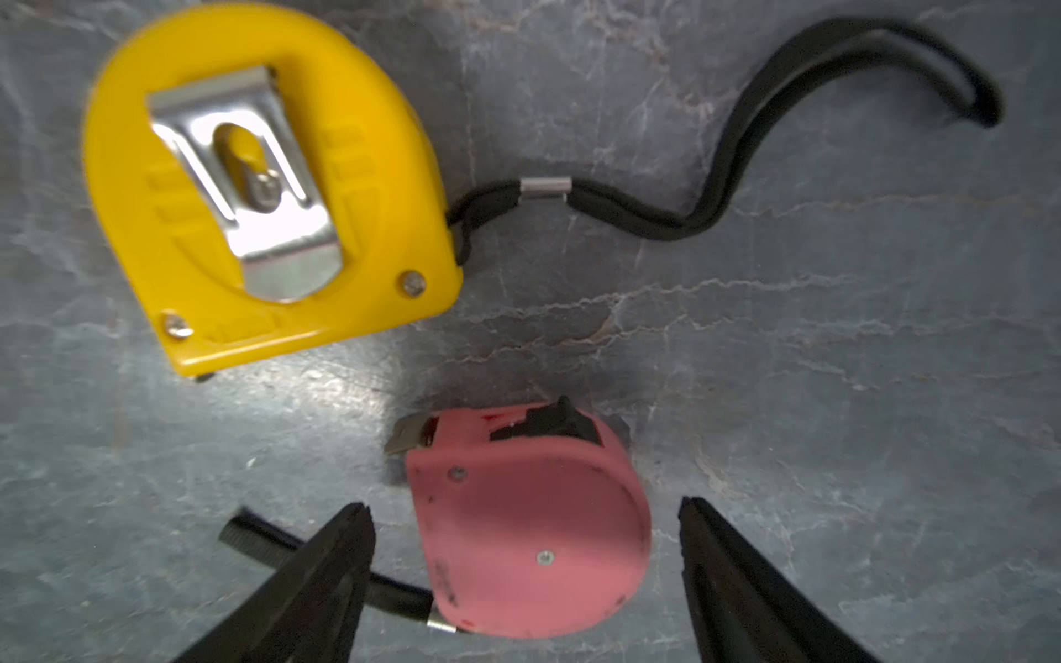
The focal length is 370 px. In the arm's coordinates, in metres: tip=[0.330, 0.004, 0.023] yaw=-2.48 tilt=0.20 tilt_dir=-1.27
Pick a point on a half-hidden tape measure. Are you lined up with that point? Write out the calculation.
Half-hidden tape measure: pixel (267, 191)
Spot straight below the gripper: (525, 533)
Offset right in the image ≈ -0.045 m
Offset up in the image ≈ 0.077 m
Image right, in the arm's axes = (cos(yaw), sin(yaw)) = (cos(-2.48), sin(-2.48)) = (-0.789, -0.614)
Image up, in the arm's axes = (-sin(yaw), cos(yaw)) = (0.614, -0.789)
Move = offset right × image right + offset up × image up = -0.045 × (-0.789, -0.614) + 0.077 × (0.614, -0.789) = (0.083, -0.033) m
Target = tip + move = (0.330, 0.004) + (0.083, -0.033) = (0.413, -0.029) m
Distance to move = √(0.083² + (-0.033)²) = 0.089 m
Lined up (within 0.02 m)? 0.089 ≥ 0.02, so no
